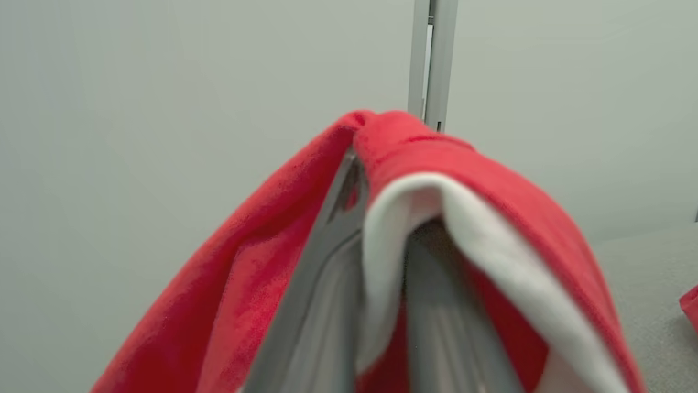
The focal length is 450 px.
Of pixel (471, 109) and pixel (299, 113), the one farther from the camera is pixel (471, 109).
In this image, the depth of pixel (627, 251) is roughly 0.652 m.
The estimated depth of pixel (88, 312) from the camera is 0.678 m.
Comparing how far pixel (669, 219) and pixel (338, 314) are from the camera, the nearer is pixel (338, 314).
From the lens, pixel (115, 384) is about 0.115 m away.
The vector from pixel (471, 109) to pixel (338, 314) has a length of 0.812 m.
